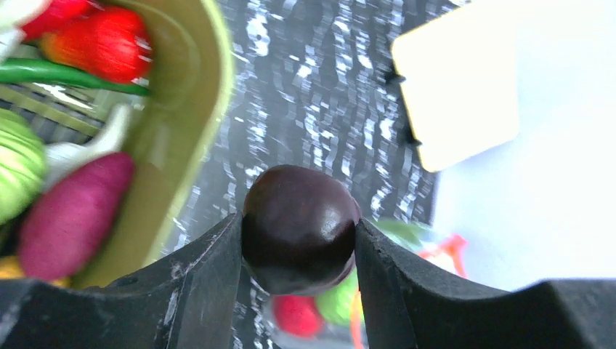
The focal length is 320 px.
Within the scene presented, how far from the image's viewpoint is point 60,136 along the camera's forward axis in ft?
0.918

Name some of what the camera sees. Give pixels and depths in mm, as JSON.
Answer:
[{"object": "dark round fruit", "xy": [299, 227], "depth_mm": 130}]

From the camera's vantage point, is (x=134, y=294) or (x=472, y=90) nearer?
(x=134, y=294)

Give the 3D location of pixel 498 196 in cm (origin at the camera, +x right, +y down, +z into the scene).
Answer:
(45.7, 4.5, 72.5)

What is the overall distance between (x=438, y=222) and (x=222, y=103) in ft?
2.499

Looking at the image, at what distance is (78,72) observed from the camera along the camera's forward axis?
0.849 ft

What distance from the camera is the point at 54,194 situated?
222mm

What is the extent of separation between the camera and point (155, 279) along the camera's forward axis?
0.070 meters

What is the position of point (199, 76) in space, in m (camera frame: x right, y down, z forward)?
(-0.076, -0.075, 0.232)

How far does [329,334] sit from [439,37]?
51.7cm

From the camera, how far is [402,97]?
25.11 inches

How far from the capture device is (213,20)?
20.3 cm

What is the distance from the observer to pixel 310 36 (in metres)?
0.465

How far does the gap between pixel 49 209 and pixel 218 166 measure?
206 mm

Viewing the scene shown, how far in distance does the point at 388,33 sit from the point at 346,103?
0.545 feet

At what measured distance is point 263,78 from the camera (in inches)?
16.81

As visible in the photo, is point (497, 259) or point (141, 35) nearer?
point (141, 35)

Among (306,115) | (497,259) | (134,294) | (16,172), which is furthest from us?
(497,259)
